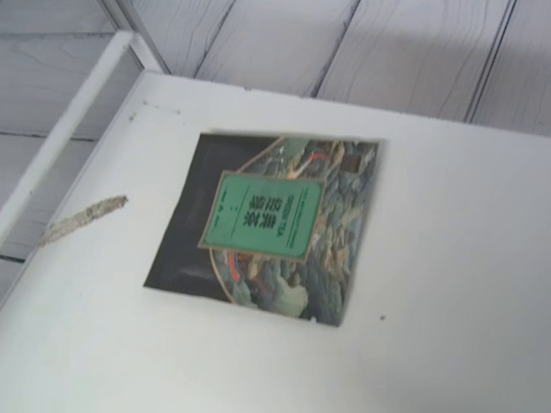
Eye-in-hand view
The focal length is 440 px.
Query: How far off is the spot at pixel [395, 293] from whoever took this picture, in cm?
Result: around 16.4 centimeters
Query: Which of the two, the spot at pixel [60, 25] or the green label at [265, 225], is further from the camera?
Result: the spot at pixel [60, 25]
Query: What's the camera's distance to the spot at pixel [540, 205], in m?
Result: around 0.165 meters
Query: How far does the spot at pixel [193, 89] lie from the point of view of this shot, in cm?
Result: around 25.6 centimeters
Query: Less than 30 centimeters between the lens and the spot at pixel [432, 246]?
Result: yes
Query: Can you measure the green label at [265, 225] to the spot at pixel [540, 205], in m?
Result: around 0.108 meters
